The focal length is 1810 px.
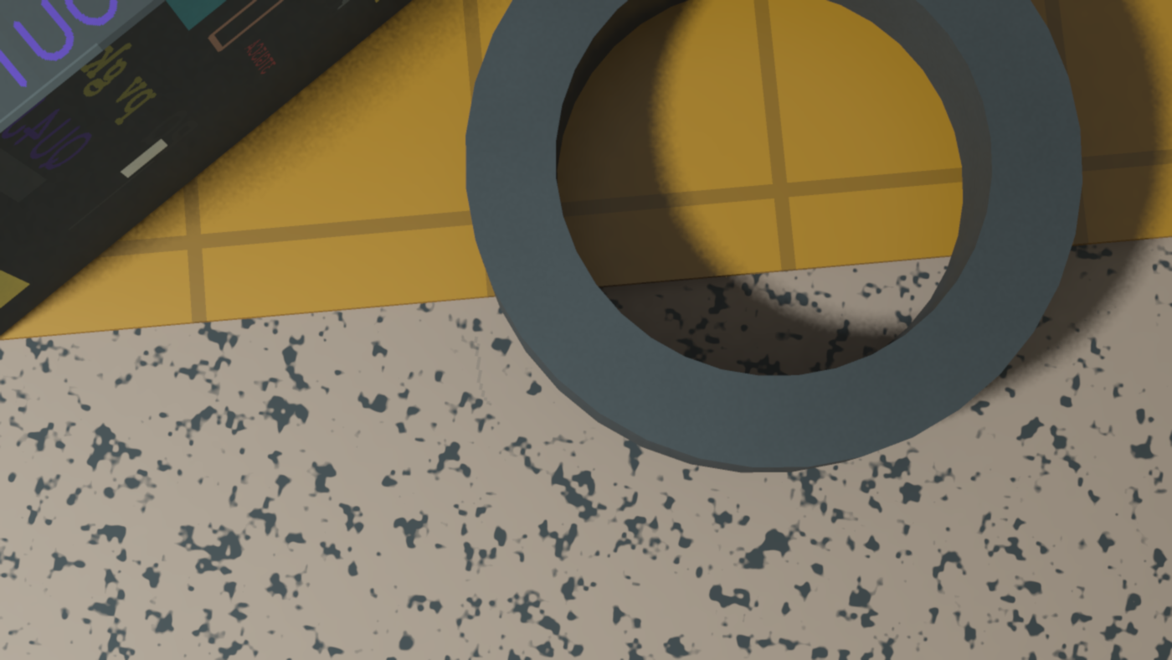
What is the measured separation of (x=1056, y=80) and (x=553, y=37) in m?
0.088

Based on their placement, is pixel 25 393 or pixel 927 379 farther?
pixel 25 393

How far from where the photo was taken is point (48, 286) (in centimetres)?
32.9

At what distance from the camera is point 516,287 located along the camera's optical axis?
31.1cm

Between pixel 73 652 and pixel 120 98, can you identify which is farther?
pixel 73 652

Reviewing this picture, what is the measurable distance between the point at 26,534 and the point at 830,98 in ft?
0.557

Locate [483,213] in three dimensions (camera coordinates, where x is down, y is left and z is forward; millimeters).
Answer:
(-20, 18, 313)

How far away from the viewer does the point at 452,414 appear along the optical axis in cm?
33.5

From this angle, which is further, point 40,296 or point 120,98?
point 40,296

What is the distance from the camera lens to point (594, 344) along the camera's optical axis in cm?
31.0

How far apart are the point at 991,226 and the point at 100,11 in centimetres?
15.2

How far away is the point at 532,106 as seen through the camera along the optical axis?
1.033ft

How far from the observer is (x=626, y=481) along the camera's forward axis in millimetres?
333

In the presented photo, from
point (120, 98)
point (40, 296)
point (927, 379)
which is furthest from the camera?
point (40, 296)

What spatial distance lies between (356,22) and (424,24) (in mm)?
17

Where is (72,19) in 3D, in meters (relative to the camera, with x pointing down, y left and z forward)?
(-0.044, 0.074, 0.259)

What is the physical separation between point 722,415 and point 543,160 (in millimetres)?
54

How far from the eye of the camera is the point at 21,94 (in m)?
0.258

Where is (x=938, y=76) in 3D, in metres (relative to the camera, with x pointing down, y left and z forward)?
(-0.047, -0.065, 0.334)

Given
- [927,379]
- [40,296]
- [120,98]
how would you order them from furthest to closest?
[40,296]
[927,379]
[120,98]

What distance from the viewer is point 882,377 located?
310 mm

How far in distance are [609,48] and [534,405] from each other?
6.8 cm

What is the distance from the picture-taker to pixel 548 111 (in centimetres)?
31.5
